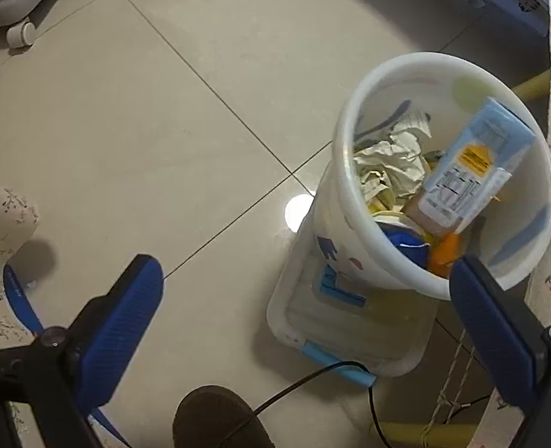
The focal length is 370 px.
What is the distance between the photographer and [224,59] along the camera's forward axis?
589 mm

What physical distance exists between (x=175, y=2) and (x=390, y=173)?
59.9 cm

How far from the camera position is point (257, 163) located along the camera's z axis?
1.781ft

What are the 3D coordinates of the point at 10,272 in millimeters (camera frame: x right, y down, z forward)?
(-413, 95, 458)

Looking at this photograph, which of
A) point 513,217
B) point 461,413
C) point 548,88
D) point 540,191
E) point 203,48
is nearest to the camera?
point 540,191

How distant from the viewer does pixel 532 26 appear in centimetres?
68.2

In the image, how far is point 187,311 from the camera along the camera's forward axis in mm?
484

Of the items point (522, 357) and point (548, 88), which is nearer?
point (522, 357)

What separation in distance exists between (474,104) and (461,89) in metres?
0.02

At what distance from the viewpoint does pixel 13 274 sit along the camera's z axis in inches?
18.33

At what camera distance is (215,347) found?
47.4 centimetres

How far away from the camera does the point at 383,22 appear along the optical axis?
2.091 feet

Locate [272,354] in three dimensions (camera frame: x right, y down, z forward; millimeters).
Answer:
(-7, 178, 475)

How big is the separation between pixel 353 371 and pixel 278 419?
173mm

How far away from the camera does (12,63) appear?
566mm

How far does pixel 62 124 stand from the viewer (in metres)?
0.54

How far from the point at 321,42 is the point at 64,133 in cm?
49.4

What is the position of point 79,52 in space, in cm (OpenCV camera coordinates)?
(-39.1, -31.2, 57.9)

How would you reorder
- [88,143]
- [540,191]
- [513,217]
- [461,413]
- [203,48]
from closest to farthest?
[540,191] → [513,217] → [461,413] → [88,143] → [203,48]

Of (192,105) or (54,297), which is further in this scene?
(192,105)

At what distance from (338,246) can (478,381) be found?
391 mm

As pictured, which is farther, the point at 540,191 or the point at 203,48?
the point at 203,48

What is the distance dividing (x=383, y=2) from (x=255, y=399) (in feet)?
2.57
